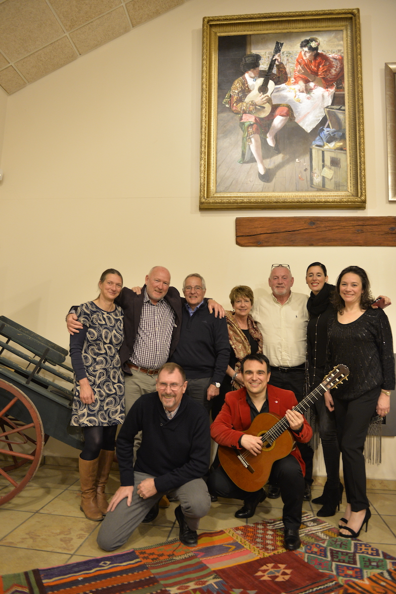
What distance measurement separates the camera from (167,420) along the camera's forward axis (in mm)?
2277

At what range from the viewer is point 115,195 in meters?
3.82

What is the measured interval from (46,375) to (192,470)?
2.05m

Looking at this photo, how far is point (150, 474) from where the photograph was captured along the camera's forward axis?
91.7 inches

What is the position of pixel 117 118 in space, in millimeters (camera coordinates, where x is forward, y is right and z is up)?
(3916, -770, 1707)

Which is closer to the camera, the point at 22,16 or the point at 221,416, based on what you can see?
the point at 221,416

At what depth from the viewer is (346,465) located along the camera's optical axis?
2.45 metres

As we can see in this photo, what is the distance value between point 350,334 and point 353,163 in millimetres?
1834

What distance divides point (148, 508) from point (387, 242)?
2.77m

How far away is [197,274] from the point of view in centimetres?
300

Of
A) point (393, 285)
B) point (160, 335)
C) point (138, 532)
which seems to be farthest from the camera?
point (393, 285)

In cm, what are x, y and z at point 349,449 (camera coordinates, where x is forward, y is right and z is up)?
(243, 90, -90)

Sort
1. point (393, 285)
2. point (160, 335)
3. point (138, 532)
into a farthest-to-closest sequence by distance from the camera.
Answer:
point (393, 285) > point (160, 335) > point (138, 532)

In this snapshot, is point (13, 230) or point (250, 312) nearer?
point (250, 312)

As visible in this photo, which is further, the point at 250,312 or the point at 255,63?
the point at 255,63

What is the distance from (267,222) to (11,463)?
3016 millimetres

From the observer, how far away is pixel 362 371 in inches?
96.9

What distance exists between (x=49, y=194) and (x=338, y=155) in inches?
106

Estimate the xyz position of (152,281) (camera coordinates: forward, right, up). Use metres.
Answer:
(2.81, -0.31, 0.11)

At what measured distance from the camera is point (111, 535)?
7.02 ft

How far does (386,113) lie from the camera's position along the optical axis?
3635 millimetres

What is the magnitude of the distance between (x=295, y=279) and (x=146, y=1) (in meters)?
2.92

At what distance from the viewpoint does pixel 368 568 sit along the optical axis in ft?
6.74
